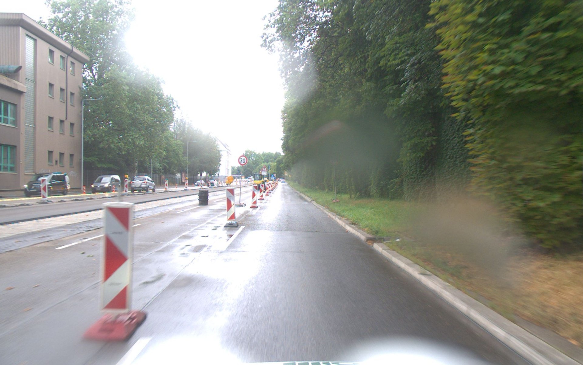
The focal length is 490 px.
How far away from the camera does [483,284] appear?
668 centimetres

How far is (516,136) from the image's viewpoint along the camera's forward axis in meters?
7.63

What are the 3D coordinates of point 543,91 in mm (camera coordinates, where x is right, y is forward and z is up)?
(3500, 6947, 1183)

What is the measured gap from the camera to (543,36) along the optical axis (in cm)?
663

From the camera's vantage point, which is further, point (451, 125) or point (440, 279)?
point (451, 125)

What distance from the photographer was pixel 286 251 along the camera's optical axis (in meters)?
10.6

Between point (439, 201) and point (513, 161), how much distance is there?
1392 cm

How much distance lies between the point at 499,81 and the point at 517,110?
0.68 m

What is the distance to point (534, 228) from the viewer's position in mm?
7406

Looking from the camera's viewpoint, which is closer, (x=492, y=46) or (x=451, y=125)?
(x=492, y=46)

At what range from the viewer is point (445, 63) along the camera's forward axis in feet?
28.5

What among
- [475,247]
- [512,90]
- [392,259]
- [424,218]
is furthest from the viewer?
[424,218]

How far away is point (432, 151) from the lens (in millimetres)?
23206

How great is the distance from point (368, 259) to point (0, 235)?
9610 mm

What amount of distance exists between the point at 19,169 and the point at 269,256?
4733 cm

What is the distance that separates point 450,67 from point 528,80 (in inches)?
65.5

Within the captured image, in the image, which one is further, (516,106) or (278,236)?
(278,236)

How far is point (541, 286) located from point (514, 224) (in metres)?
1.52

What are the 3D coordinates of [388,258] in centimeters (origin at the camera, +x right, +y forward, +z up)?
(186, 988, -151)

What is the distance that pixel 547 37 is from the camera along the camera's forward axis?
6959mm

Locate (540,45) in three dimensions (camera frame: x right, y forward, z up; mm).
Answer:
(3419, 6853, 1780)

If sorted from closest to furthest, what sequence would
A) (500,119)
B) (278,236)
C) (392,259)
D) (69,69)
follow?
(500,119) → (392,259) → (278,236) → (69,69)

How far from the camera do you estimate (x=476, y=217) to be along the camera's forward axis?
49.5 feet
